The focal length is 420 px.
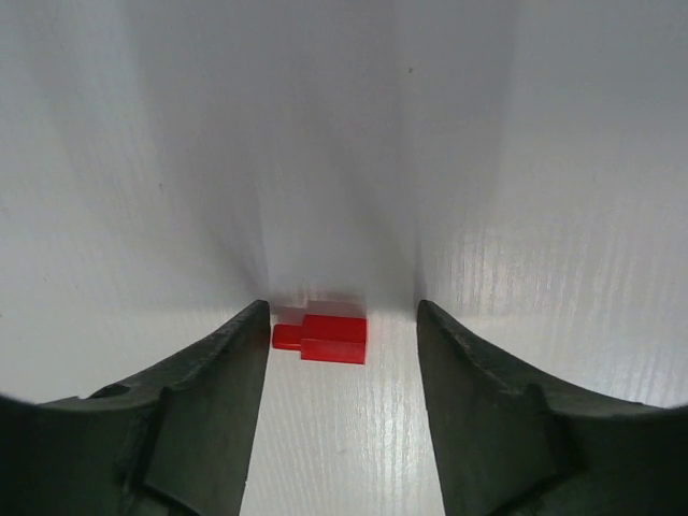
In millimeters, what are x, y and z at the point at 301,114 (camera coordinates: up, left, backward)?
(43, 14, -124)

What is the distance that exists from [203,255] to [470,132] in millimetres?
96

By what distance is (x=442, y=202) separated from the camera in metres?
0.134

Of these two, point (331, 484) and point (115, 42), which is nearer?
point (115, 42)

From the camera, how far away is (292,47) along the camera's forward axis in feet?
0.384

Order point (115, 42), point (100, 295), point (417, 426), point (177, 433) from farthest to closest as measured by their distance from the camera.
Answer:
point (417, 426) > point (100, 295) > point (115, 42) > point (177, 433)

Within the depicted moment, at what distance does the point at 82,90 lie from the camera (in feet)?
0.407

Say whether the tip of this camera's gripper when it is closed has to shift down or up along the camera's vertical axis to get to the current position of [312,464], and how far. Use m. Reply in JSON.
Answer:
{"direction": "down", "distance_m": 0.075}

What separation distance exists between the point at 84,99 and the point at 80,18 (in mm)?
22

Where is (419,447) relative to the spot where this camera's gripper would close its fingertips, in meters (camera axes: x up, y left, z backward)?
(-0.064, -0.033, -0.030)

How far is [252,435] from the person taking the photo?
4.81 inches

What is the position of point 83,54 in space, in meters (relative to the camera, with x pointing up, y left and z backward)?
(0.059, 0.076, -0.120)

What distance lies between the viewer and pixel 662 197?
0.130m

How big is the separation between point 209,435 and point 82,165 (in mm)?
101

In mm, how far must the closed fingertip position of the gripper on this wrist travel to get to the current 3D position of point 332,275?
12

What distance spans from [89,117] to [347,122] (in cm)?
7.9

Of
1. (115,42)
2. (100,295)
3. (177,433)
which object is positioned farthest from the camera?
(100,295)

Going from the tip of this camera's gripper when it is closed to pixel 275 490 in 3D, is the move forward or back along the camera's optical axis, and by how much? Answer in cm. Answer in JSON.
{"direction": "forward", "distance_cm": 4.5}

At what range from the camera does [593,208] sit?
0.435ft

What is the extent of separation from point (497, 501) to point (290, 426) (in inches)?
4.55

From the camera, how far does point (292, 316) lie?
154 millimetres

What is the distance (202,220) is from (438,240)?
78 mm

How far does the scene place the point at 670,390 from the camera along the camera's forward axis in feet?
0.530

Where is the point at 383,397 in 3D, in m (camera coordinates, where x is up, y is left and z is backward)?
(-0.056, -0.014, -0.168)

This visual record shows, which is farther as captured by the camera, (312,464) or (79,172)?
(312,464)

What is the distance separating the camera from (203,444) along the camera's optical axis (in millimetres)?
78

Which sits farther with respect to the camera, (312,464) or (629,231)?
(312,464)
